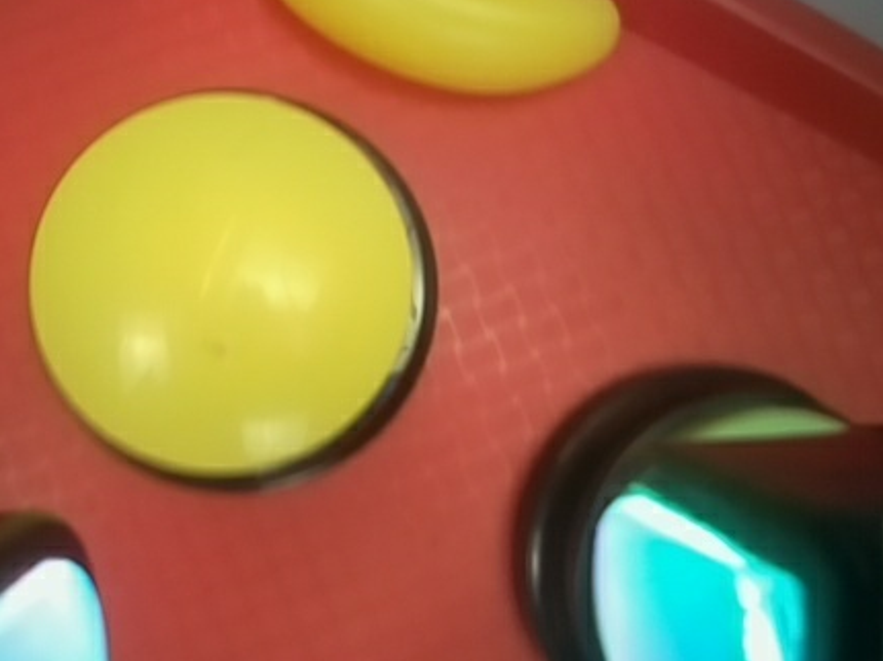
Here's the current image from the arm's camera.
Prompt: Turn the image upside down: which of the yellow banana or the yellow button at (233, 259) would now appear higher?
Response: The yellow button

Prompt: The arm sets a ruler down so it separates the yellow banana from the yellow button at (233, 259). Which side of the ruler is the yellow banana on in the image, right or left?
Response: Right

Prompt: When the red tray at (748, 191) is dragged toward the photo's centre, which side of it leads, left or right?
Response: Left

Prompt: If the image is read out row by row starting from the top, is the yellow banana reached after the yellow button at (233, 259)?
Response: No

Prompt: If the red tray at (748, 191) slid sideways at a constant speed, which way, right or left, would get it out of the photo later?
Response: Left

